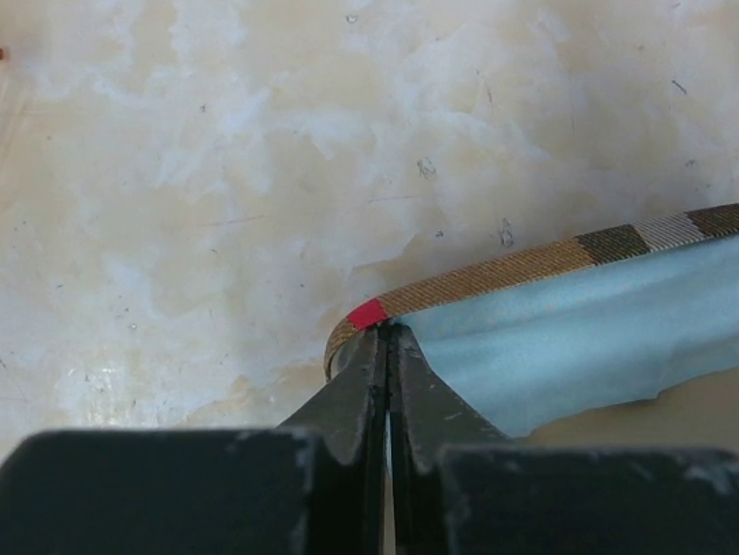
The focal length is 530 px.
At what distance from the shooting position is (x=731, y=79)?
201 mm

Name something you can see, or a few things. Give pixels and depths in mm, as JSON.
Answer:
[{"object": "open plaid case", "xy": [516, 268], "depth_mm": 140}, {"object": "light blue cloth", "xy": [625, 318], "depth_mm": 154}]

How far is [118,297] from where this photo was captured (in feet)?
0.614

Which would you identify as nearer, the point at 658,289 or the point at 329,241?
the point at 658,289

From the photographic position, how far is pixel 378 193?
0.632ft

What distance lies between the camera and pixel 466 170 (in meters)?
0.195

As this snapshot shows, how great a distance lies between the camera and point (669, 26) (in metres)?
0.201

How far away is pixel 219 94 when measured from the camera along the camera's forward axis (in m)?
0.192

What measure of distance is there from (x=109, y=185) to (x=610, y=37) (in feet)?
0.640

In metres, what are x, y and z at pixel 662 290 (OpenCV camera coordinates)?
(0.084, 0.004, 0.149)

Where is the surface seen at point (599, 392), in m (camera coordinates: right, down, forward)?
(0.075, 0.037, 0.170)

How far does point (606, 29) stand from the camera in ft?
0.655

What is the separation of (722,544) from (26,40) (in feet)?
0.776

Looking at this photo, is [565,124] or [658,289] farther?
[565,124]

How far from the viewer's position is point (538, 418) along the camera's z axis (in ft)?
0.562

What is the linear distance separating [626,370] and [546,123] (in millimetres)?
94

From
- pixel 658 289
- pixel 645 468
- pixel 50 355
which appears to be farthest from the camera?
pixel 50 355

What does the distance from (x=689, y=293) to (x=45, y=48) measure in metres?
0.230
